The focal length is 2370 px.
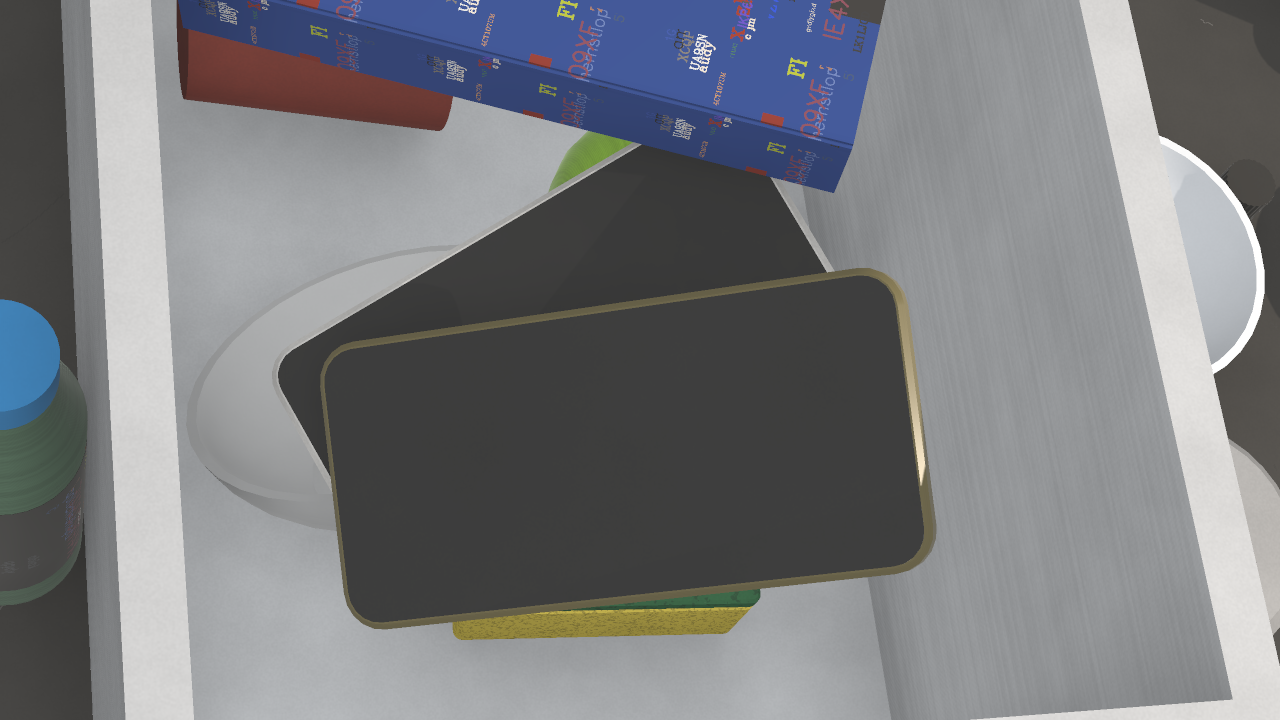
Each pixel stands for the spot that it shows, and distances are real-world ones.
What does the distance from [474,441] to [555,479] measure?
0.024 m

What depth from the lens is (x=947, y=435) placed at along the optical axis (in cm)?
69.9

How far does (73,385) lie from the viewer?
24.48 inches

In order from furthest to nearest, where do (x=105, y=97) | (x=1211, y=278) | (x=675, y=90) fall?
(x=1211, y=278) > (x=675, y=90) > (x=105, y=97)

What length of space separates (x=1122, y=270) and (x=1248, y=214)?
0.925 ft

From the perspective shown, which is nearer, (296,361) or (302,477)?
(296,361)

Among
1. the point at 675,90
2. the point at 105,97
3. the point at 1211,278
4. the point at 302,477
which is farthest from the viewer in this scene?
the point at 1211,278

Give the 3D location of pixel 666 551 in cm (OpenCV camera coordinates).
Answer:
(0.7, 4.8, 59.9)

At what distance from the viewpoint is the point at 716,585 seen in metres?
0.595

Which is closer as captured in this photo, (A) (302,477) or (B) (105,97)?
(B) (105,97)

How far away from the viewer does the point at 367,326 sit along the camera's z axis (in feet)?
2.084

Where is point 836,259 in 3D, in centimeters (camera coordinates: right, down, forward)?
(6.5, -3.3, 78.7)

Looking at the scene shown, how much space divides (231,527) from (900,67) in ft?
0.817

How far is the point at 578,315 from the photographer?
607 millimetres

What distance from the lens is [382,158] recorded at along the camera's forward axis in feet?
2.577

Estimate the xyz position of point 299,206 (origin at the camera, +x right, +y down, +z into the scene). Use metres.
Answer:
(-0.111, -0.050, 0.772)

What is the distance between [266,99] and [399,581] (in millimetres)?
196

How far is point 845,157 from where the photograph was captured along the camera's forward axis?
60.7 centimetres

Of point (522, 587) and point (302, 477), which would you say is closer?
point (522, 587)

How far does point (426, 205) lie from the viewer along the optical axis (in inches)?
30.82

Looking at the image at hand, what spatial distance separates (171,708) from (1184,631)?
0.238 metres

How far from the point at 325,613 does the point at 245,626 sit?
2.5cm

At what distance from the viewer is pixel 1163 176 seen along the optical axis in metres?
0.590
